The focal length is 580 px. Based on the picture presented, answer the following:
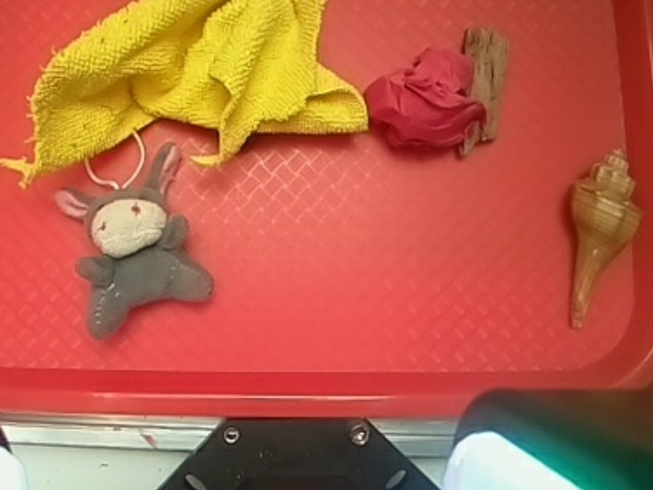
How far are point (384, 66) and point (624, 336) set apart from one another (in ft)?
0.591

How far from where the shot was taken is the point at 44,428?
26.6 centimetres

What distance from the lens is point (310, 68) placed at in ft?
0.885

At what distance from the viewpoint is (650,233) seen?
0.996 ft

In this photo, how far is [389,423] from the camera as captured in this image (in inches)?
11.16

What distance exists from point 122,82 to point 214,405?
160 mm

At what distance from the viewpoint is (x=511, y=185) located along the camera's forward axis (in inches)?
11.95

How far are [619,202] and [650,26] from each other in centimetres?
9.6

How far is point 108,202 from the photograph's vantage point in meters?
0.263

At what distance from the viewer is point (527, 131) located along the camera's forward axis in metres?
0.306

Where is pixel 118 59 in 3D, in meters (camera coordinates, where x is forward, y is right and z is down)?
(0.244, -0.091, -0.083)

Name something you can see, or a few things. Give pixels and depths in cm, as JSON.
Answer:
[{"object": "yellow cloth", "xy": [195, 65], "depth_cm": 27.1}, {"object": "seashell", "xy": [598, 230], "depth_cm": 29.4}, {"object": "red wad", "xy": [426, 103], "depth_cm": 27.6}, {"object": "grey plush mouse", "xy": [134, 247], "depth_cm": 25.8}]

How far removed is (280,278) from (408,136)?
0.302 feet

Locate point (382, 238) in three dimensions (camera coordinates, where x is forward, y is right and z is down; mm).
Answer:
(294, 28, -3)

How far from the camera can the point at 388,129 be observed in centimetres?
29.3
